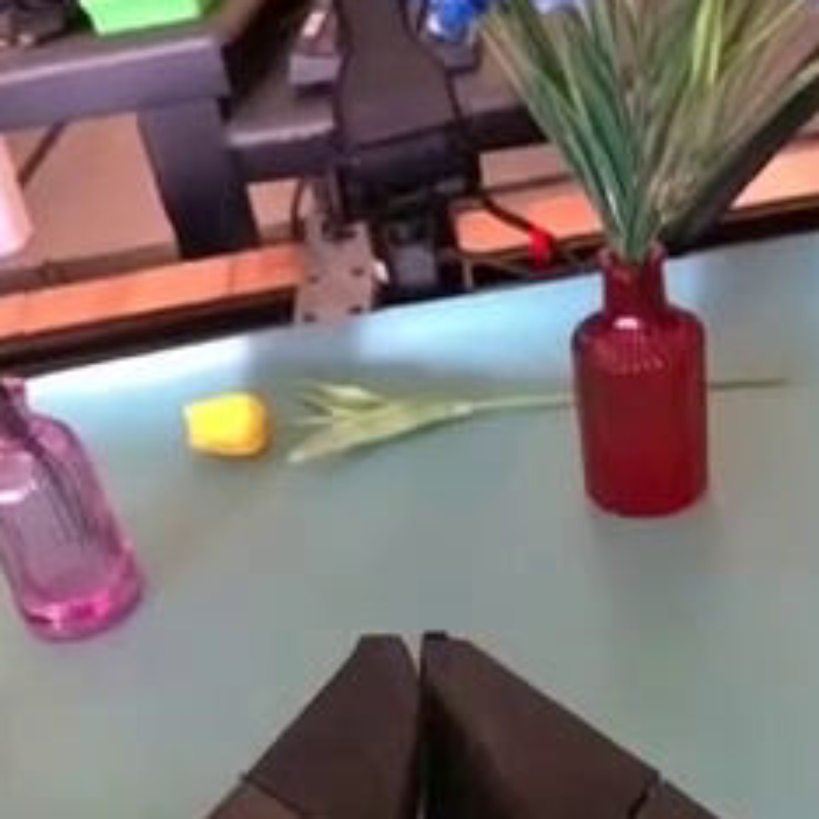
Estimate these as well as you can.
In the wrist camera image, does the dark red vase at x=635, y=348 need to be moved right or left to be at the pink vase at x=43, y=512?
Left
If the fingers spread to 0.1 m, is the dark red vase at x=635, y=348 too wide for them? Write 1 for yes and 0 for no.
0
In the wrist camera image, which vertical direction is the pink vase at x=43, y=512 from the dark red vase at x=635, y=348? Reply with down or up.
Down
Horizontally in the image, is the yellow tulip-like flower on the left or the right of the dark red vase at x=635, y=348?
Left
